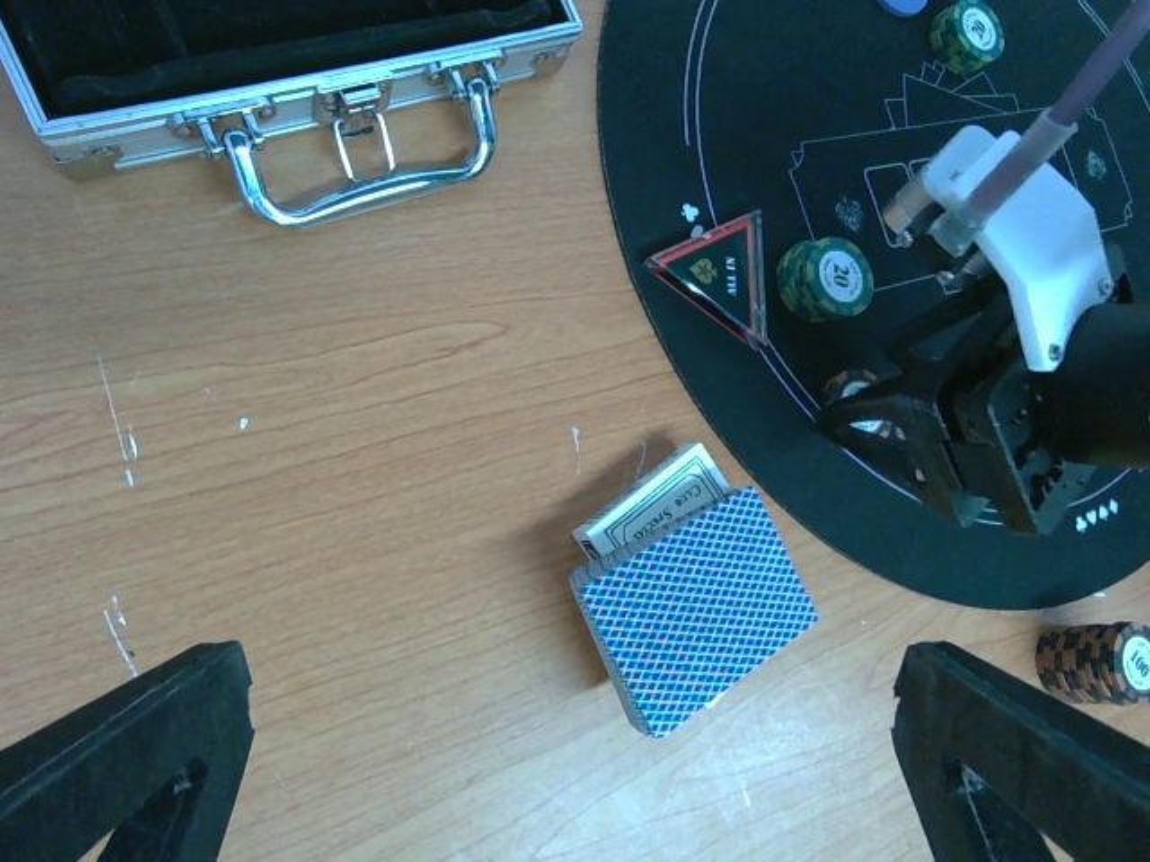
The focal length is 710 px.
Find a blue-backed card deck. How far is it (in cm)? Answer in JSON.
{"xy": [696, 602], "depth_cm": 26.6}
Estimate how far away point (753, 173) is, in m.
0.353
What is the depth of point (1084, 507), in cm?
40.1
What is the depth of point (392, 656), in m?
0.260
